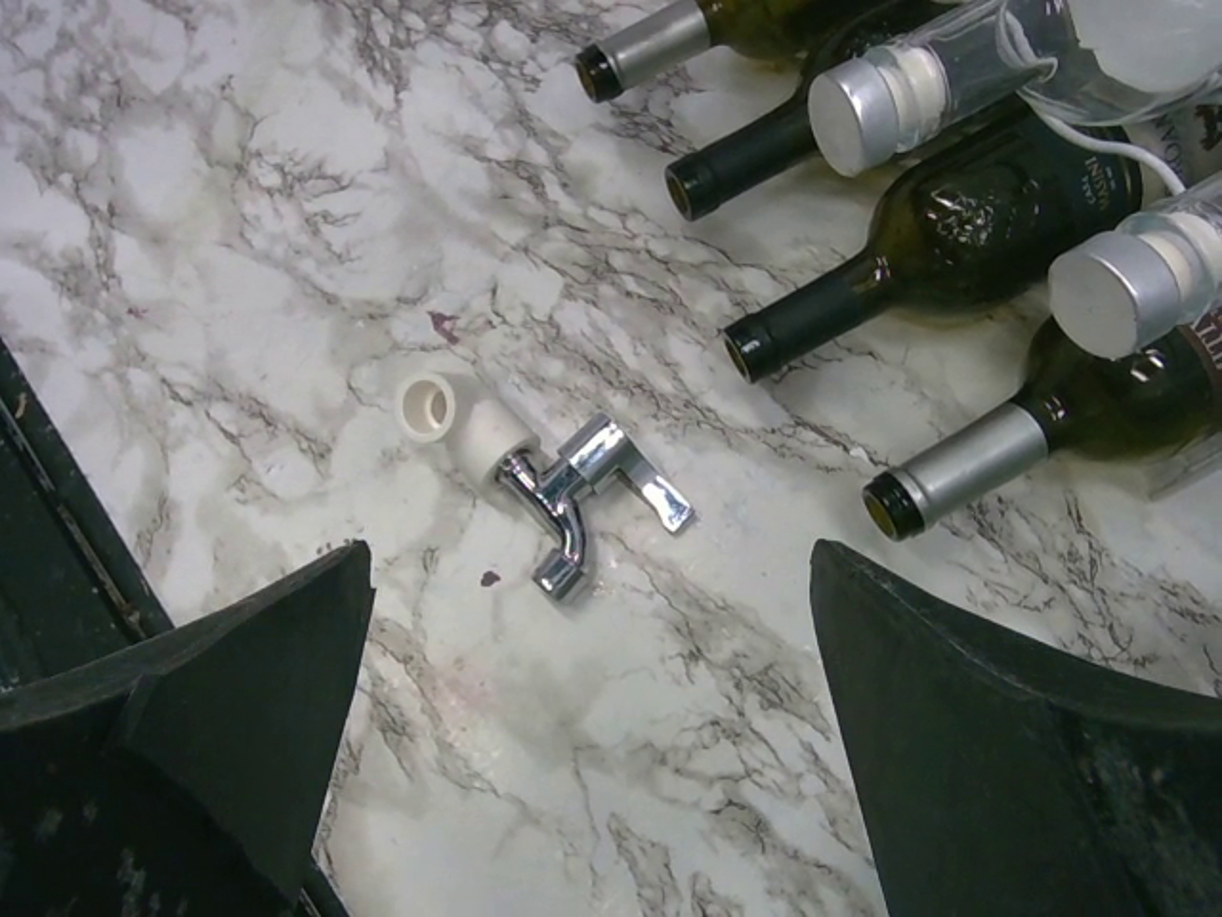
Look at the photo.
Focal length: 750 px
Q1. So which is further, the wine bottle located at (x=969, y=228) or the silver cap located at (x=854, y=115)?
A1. the wine bottle

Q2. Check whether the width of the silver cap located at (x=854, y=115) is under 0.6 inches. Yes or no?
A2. no

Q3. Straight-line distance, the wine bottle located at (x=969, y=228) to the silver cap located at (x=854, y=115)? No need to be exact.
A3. 5 inches

